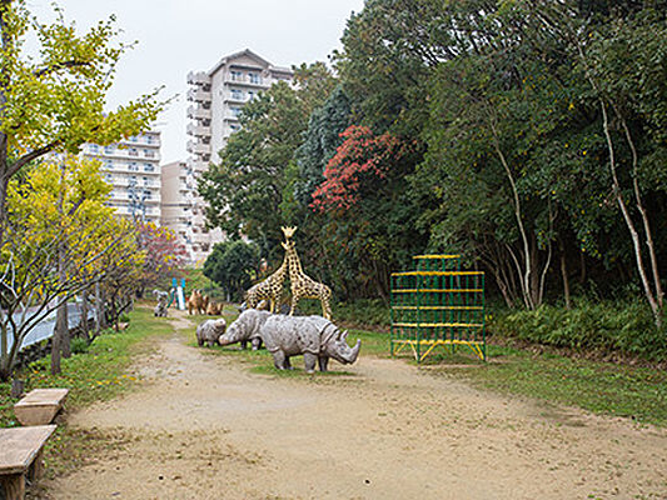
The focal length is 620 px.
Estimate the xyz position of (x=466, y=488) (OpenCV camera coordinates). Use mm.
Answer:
(1074, 1931, 5061)

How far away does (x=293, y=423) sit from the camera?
295 inches

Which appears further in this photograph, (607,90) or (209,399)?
(607,90)

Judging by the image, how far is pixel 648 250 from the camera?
1373 cm

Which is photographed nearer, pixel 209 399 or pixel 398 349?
pixel 209 399

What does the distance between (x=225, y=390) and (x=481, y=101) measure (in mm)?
9914

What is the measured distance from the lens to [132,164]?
75.0m

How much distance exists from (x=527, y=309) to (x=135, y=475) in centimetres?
1381

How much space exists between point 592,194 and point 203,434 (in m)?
10.0

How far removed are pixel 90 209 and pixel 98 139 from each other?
22.7 ft

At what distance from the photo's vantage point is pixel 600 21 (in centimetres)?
1437

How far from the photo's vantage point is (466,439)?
6.74 metres

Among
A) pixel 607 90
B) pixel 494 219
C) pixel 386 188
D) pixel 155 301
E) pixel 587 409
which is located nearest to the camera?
pixel 587 409

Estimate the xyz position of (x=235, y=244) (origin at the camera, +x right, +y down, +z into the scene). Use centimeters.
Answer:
(-734, -42, 4662)

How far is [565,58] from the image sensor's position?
15.5 metres

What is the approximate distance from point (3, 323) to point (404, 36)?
1491 cm

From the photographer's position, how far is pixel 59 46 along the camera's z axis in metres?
7.14

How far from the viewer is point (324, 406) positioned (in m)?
8.54

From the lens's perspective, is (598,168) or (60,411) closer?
(60,411)

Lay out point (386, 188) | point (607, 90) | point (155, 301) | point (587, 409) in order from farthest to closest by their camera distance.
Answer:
1. point (155, 301)
2. point (386, 188)
3. point (607, 90)
4. point (587, 409)

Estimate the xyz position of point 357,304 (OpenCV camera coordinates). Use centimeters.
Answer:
(104, 238, 2720)

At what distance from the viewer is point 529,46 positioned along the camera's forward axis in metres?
15.7

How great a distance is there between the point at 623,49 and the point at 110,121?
914 cm
